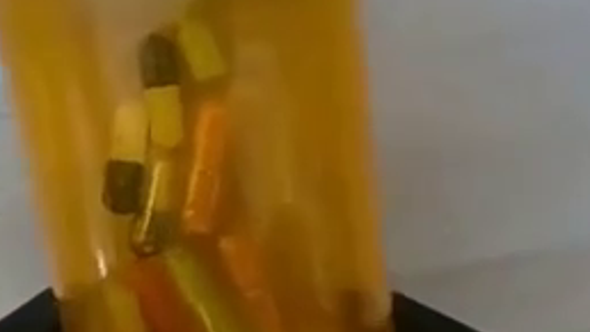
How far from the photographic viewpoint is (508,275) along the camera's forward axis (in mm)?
115

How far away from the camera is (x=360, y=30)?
4.22 inches

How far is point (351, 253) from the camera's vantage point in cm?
9.3

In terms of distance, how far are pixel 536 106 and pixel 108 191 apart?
6.4 centimetres

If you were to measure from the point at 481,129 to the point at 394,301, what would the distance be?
0.029 metres

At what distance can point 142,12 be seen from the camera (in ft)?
0.262

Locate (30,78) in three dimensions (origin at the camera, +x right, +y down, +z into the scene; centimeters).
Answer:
(-3.2, -1.0, 8.5)

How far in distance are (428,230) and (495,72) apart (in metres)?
0.024

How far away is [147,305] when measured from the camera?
0.272ft

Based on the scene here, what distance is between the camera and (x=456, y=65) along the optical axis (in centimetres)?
11.3

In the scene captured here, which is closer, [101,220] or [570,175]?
[101,220]

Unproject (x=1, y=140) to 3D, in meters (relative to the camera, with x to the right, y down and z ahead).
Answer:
(-0.044, -0.004, 0.106)

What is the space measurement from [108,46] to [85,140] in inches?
0.43

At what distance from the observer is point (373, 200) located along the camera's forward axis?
4.25 inches

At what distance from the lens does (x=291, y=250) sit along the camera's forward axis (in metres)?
0.087

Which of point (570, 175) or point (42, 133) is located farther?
point (570, 175)

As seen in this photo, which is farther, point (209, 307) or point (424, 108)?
point (424, 108)

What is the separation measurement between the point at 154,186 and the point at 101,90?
0.012 m

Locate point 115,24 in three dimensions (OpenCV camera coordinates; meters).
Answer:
(-0.020, -0.016, 0.080)

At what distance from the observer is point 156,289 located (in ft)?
0.271

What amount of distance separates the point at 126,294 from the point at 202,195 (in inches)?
0.56
